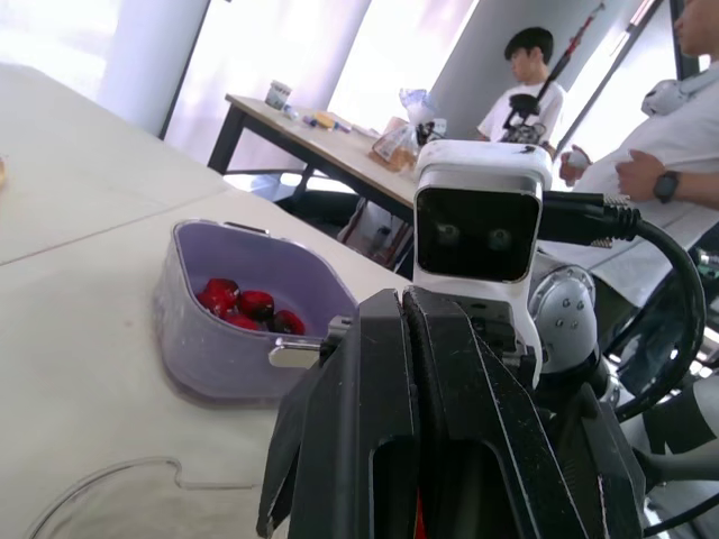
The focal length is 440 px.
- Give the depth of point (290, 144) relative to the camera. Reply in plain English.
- It's roughly 128.4 cm from the lens.
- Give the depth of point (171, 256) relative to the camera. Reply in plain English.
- It's roughly 31.1 cm from the lens.
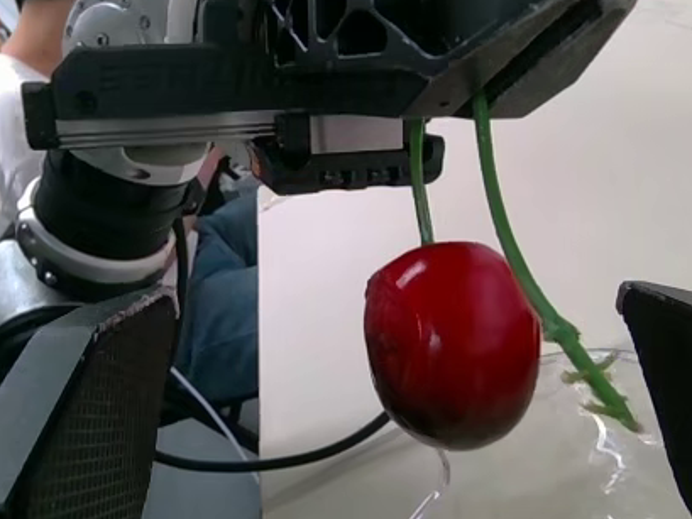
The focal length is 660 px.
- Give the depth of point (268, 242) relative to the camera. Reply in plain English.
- It's roughly 57.3 cm from the lens.
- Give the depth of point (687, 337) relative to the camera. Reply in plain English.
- It's roughly 8.4 cm from the lens.
